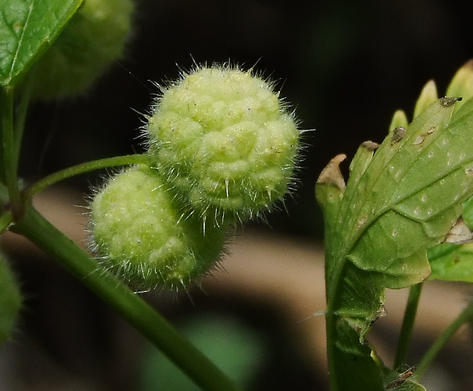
### The small spiky seed ball at (225, 142) is how far from the camera? Answer in a sentence.
From where the picture was taken, the small spiky seed ball at (225, 142) is about 0.063 m away.

### How far does the camera sit from the thin stalk at (125, 303)? Answer in a sentence.
In camera coordinates, the thin stalk at (125, 303) has a depth of 0.070 m.

### What depth does the camera see the surface at (134, 183) at? Answer in a sentence.
The surface at (134, 183) has a depth from the camera of 0.068 m.

### Checking: how far is the plant stem at (82, 170) from the thin stalk at (125, 303)? Answer in a sentence.
The vector from the plant stem at (82, 170) to the thin stalk at (125, 303) has a length of 0.010 m.

### Range to the plant stem at (82, 170)? Answer in a sentence.
In this image, the depth of the plant stem at (82, 170) is roughly 0.066 m.

### For this image, is the surface at (193, 153) less than 0.03 m away from the camera? Write 1 for yes and 0 for no.
0

### Depth reading at the surface at (64, 53)? Answer in a sentence.
The distance from the camera to the surface at (64, 53) is 0.078 m.

### Quick sanity check: the surface at (24, 226) more than 0.1 m out from the camera? Write 1 for yes and 0 for no.
0

